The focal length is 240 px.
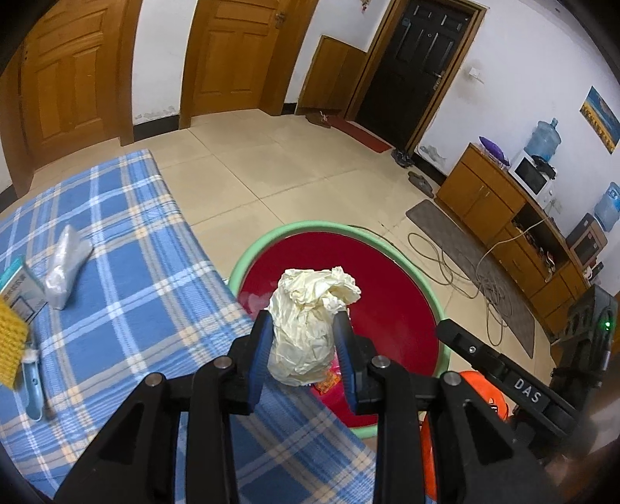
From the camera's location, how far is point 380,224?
1.269 metres

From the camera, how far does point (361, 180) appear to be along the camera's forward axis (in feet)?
5.027

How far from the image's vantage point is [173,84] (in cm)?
106.5

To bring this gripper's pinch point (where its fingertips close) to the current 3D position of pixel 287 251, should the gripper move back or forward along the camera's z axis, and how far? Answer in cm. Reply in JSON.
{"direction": "forward", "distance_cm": 14.8}

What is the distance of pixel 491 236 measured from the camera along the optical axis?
1.365 m

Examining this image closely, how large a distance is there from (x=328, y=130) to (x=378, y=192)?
96.2cm

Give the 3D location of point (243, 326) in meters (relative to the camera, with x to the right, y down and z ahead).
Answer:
(-0.047, 0.053, 0.169)

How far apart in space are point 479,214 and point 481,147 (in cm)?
55.5

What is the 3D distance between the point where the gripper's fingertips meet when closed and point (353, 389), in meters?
0.065

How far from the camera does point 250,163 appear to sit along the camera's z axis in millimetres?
1300

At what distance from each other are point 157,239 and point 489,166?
6.007ft

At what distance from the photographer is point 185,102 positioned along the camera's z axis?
1.247 metres

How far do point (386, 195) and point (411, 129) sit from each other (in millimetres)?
1188

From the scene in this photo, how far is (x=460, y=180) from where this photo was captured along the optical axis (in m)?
1.428

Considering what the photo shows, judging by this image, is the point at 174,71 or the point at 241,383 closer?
the point at 241,383

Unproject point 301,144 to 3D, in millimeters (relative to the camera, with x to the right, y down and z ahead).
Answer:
(-41, -827, 1635)

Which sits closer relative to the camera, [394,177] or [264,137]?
[264,137]

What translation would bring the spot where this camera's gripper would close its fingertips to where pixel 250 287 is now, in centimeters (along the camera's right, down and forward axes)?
(-5.8, -0.3, 10.6)

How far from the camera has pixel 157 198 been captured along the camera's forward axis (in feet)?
0.727

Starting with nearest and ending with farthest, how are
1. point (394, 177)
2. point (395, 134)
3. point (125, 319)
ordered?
1. point (125, 319)
2. point (394, 177)
3. point (395, 134)

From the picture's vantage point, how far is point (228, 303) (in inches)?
6.98

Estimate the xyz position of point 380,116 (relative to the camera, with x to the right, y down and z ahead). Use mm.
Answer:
(825, -1572, 2251)

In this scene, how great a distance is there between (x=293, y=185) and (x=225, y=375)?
1271 millimetres

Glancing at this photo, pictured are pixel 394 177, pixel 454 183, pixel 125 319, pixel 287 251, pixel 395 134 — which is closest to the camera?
pixel 125 319

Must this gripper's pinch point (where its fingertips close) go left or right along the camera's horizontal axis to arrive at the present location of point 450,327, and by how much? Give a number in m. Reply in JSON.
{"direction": "right", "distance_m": 0.113}

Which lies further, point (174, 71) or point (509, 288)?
point (509, 288)

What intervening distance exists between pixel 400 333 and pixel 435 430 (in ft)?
0.868
